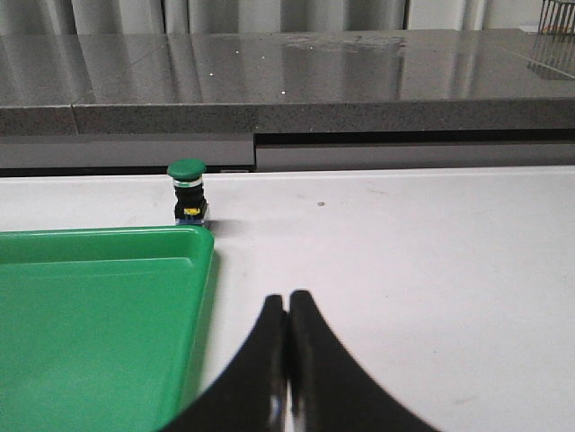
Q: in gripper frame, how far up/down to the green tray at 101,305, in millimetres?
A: 137 down
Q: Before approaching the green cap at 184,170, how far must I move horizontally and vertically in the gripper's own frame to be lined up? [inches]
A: 4.0 left; 1.9 down
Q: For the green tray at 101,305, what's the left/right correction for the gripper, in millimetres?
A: 158 left
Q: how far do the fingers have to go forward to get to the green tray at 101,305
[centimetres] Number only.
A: 21.9
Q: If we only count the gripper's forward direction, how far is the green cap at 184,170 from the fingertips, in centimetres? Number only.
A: 31.5
